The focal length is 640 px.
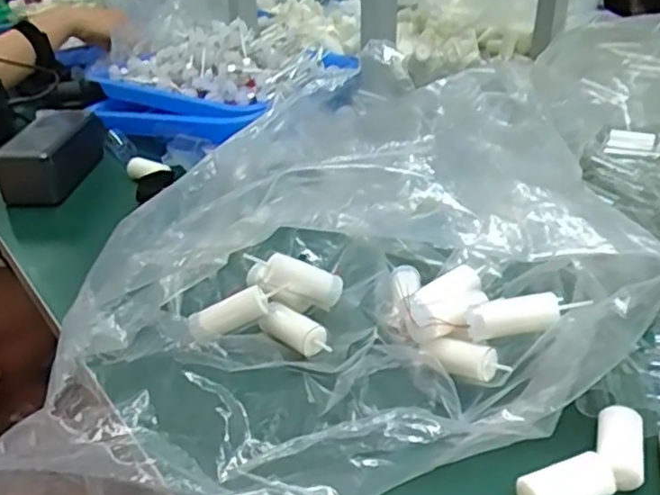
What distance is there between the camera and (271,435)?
33.5 cm

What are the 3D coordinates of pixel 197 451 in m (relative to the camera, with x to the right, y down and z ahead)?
(-0.068, 0.104, 0.329)

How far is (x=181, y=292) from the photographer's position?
417 mm

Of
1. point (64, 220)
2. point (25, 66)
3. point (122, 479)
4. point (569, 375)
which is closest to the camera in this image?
point (122, 479)

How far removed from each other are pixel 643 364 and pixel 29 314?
0.939 m

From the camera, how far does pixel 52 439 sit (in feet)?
1.066

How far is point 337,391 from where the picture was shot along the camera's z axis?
0.338 metres

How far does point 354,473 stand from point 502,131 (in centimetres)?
20.2

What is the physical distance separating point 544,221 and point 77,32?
0.814m

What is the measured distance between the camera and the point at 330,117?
728 mm

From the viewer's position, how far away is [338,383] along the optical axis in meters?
0.338

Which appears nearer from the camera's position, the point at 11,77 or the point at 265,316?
the point at 265,316

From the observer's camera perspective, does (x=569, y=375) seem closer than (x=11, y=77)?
Yes

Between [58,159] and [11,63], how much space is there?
289 mm

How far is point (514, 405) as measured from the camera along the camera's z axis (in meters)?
0.332

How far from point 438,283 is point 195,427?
16.9 cm

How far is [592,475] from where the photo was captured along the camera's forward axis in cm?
29.9

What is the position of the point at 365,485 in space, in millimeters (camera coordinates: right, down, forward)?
(16, 111, 300)

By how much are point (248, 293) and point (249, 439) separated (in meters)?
0.098

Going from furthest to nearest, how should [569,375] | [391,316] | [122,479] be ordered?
[391,316] → [569,375] → [122,479]

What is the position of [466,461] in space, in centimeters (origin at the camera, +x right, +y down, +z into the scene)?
(6.7, 10.5, 31.7)

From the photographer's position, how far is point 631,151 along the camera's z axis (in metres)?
0.606

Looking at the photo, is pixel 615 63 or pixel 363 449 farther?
pixel 615 63
